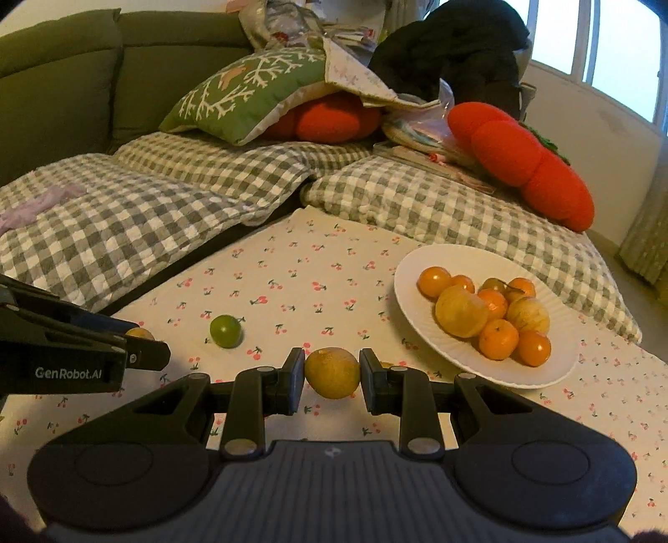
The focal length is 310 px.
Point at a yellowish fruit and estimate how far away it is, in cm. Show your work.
Pixel: (460, 312)
Opposite edges: (448, 333), (472, 293)
Apparent size = √((472 − 448)² + (333 − 293)²) = 47 px
Actual size ≈ 4.1 cm
Distance from the camera = focal length × actual size / apparent size = 310 × 4.1 / 47 = 27.0 cm
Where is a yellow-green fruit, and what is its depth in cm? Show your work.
Pixel: (330, 368)
Opposite edges: (332, 347), (332, 399)
Apparent size = 399 − 347 = 52 px
Actual size ≈ 2.3 cm
Distance from the camera = focal length × actual size / apparent size = 310 × 2.3 / 52 = 13.7 cm
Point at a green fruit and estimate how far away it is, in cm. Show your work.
Pixel: (226, 328)
Opposite edges: (225, 315), (225, 348)
Apparent size = 348 − 315 = 33 px
Actual size ≈ 2.8 cm
Distance from the camera = focal length × actual size / apparent size = 310 × 2.8 / 33 = 26.3 cm
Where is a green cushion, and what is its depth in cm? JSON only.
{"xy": [172, 49], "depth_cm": 59.6}
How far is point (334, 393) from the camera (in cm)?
12.9
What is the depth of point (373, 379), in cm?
10.4
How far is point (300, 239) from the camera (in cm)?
40.5
